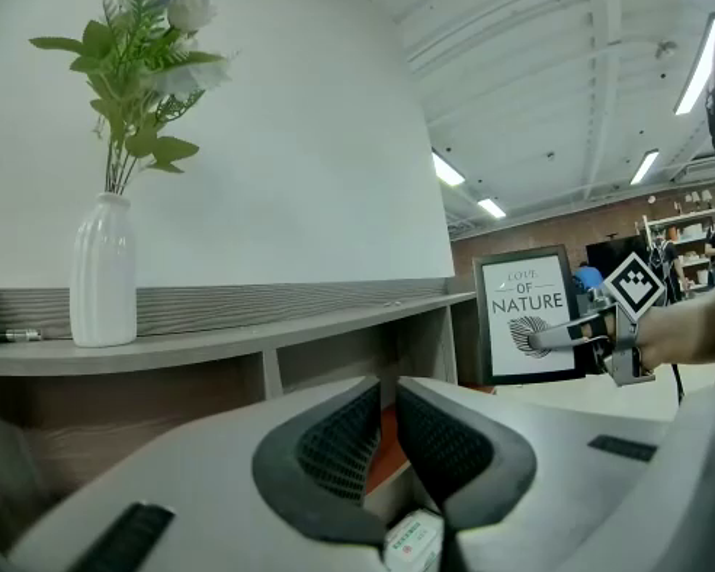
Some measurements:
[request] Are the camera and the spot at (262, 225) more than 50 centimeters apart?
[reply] no
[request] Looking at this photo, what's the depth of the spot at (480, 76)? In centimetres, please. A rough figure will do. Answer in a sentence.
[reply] The distance from the camera to the spot at (480, 76) is 118 centimeters.
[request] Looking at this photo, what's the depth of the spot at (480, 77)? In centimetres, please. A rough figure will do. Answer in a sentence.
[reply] Seen from the camera, the spot at (480, 77) lies at a depth of 120 centimeters.
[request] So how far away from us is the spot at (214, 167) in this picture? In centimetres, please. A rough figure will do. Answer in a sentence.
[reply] In this image, the depth of the spot at (214, 167) is roughly 26 centimeters.
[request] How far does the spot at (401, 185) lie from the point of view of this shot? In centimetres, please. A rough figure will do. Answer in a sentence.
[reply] The camera depth at the spot at (401, 185) is 56 centimeters.
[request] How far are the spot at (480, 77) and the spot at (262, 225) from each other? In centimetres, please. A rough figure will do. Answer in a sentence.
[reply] As the crow flies, the spot at (480, 77) to the spot at (262, 225) is 220 centimeters.
